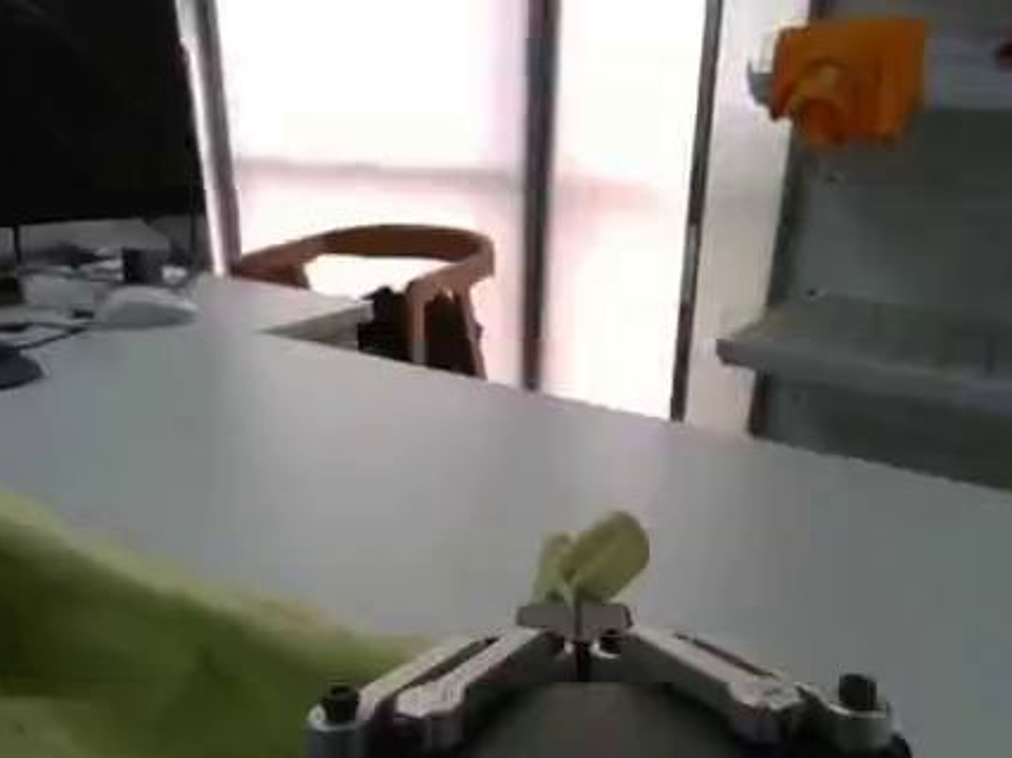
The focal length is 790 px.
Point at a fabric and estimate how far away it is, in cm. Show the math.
Position in the image: (847, 65)
Edge pixels: (771, 82), (923, 82)
Size in pixels = 923 - 771 = 152 px
Real size ≈ 18.3 cm
Depth = focal length * real size / size in pixels = 790 * 18.3 / 152 = 95.1 cm
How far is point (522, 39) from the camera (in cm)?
185.2
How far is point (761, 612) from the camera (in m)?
0.398
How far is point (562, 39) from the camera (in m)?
1.787
